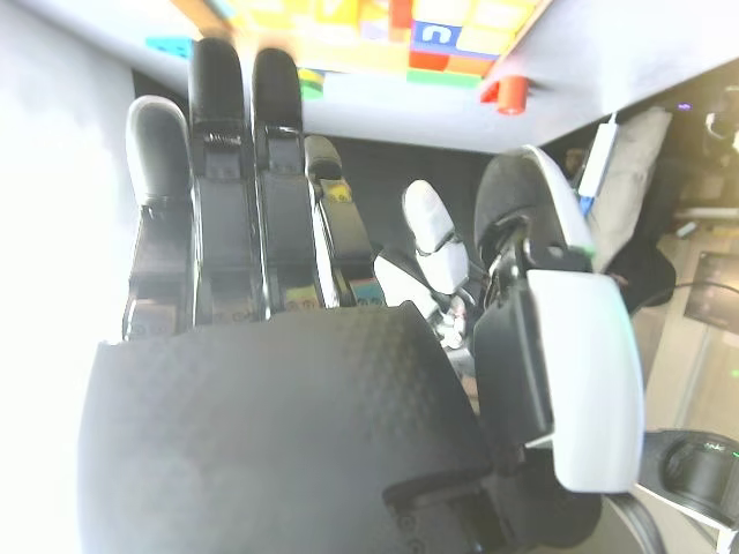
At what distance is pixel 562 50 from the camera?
12.81 inches

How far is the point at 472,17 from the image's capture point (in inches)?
8.48

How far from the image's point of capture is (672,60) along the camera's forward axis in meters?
0.31

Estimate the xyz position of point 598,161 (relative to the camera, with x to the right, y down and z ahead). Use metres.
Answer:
(0.299, -0.181, 0.473)

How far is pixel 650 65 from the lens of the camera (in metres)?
0.33

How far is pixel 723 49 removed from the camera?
0.27 m

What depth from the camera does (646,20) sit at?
25.5 cm

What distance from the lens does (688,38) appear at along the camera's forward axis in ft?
0.88

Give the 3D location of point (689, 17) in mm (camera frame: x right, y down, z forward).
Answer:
(229, -202, 243)

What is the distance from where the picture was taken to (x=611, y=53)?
1.041 ft

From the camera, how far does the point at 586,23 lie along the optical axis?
0.28 meters
